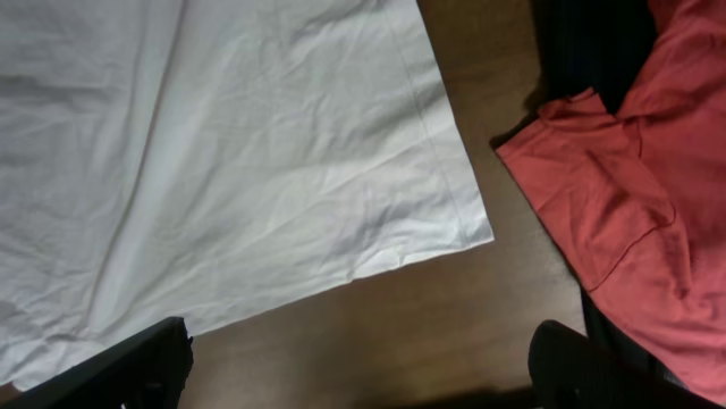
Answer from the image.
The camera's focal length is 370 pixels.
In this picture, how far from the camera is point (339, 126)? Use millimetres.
337 millimetres
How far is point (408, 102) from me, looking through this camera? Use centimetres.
32.2 centimetres
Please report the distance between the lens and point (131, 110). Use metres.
0.362 metres
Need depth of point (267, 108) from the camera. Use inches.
13.4 inches
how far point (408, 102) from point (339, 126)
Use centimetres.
6.6 centimetres
